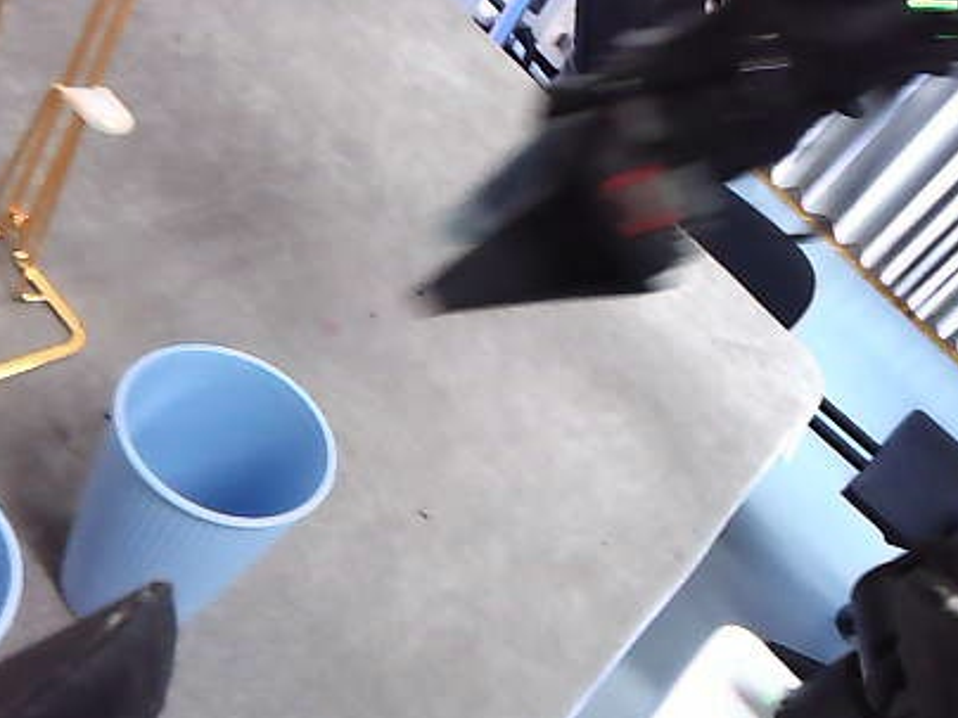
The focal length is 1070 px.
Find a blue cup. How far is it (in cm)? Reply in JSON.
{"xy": [219, 453], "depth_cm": 44.2}
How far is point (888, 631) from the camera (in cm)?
56.1
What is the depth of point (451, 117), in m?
0.887
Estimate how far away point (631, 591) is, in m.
0.629
